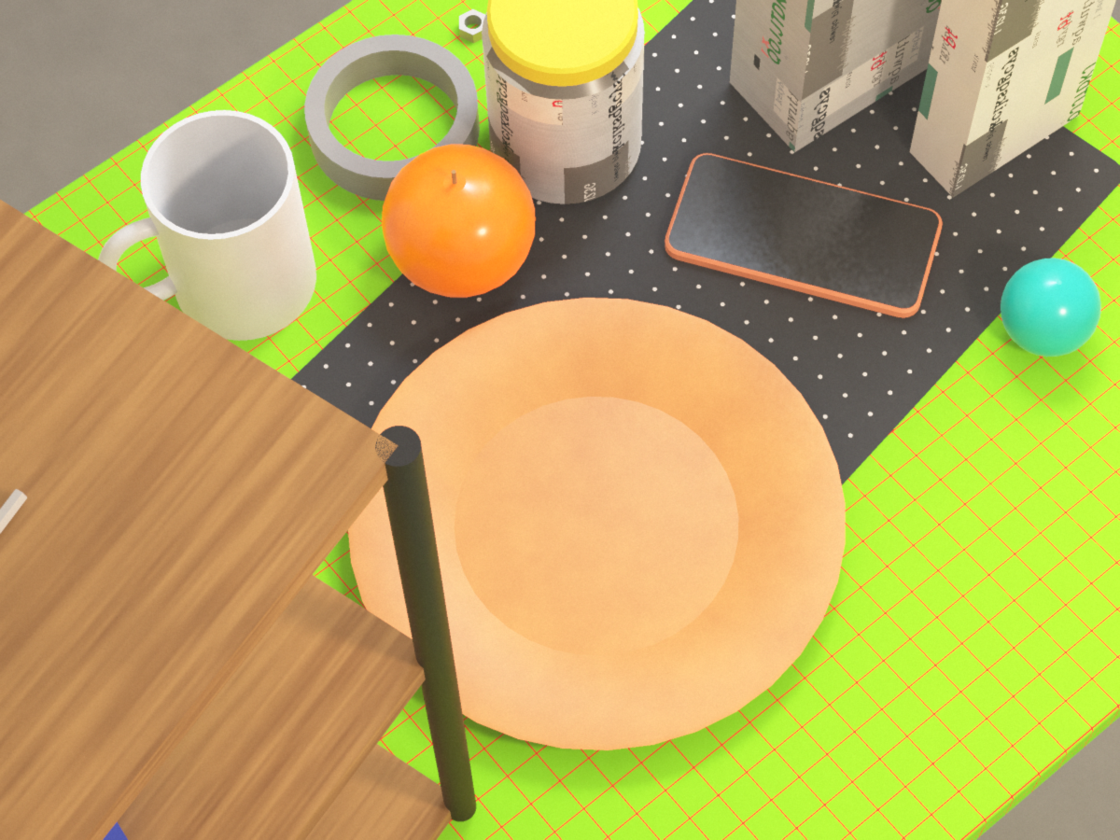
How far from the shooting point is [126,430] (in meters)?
0.797

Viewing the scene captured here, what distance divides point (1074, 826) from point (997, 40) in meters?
0.898

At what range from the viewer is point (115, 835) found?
0.915 meters

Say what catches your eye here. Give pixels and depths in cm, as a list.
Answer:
- jar (565, 92): 121.0 cm
- phone (804, 234): 128.7 cm

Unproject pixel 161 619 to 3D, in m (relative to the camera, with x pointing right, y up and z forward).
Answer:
(-0.132, -0.066, 0.765)

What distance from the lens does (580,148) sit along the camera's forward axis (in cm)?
125.4

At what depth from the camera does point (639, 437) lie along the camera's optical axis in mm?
1236

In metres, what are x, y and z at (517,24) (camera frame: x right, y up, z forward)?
(-0.022, 0.206, 1.209)

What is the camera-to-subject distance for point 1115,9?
2254 mm

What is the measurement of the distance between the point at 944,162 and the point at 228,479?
2.041 ft

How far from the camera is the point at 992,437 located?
4.062ft

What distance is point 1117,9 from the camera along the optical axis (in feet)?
7.396

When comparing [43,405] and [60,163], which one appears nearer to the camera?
[43,405]

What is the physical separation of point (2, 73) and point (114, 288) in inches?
58.86

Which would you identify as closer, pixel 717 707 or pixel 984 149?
pixel 717 707

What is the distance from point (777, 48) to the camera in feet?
4.150

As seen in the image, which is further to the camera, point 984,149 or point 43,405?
point 984,149

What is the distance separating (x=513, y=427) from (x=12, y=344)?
45.9 cm
